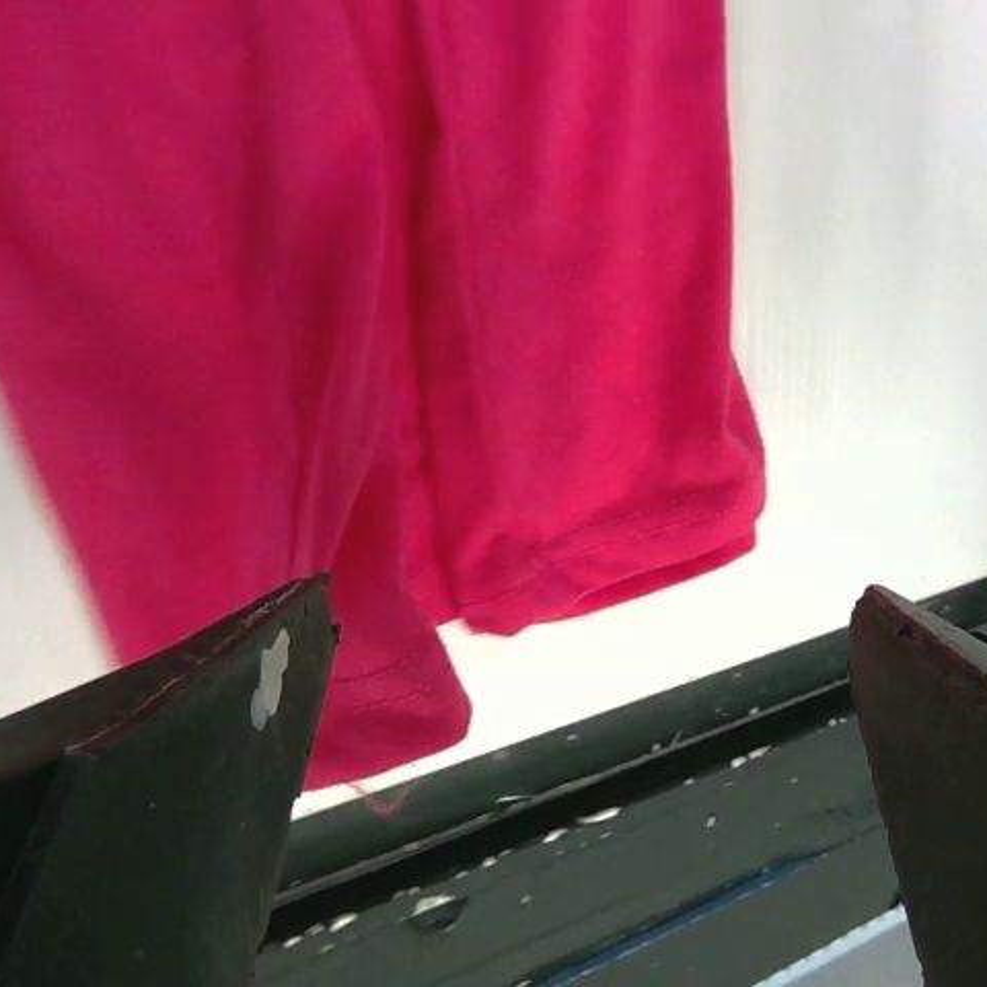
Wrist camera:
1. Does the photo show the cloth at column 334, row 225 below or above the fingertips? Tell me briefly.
In the photo, the cloth at column 334, row 225 is above the fingertips.
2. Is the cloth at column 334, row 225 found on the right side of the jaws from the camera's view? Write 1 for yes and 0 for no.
0
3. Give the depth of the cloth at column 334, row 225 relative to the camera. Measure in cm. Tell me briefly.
About 20.7 centimeters from the camera.
